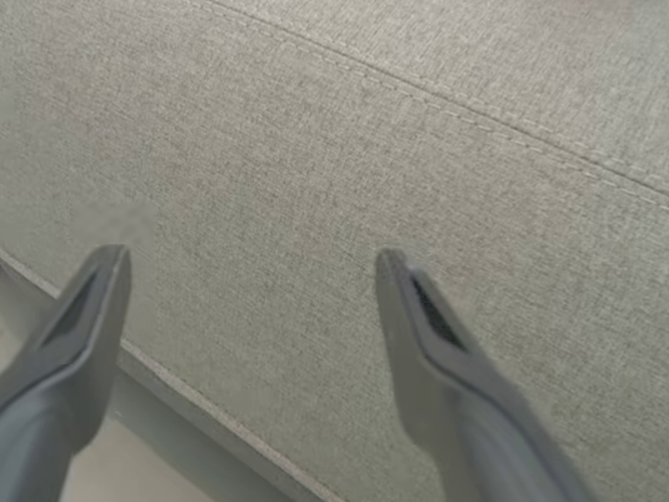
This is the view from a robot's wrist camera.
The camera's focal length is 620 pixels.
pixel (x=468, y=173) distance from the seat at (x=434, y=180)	1.2 cm
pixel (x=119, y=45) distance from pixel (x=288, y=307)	14.6 cm
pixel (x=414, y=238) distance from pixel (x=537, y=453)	16.8 cm
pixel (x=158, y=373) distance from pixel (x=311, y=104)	19.8 cm
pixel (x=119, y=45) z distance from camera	27.5 cm
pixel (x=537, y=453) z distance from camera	7.2 cm
